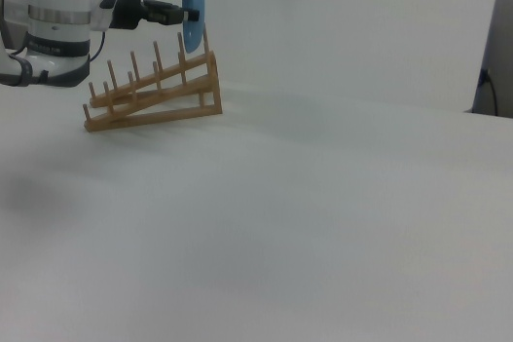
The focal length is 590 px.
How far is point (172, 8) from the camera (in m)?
1.110
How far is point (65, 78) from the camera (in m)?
0.940
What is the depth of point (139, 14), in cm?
106.6
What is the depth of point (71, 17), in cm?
91.9
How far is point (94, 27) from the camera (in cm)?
105.0
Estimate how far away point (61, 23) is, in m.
0.917
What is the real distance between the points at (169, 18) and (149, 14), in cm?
3.8
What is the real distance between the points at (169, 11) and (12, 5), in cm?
27.3
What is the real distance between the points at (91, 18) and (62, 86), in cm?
14.4
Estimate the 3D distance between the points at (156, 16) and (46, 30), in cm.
22.6
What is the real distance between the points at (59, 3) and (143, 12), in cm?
19.7
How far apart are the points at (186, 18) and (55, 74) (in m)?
0.308
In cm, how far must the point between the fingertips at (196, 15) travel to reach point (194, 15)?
1.8
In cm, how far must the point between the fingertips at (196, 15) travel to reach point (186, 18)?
3.2
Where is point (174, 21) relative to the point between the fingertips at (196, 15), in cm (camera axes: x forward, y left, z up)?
-6.4, 3.9, -2.3
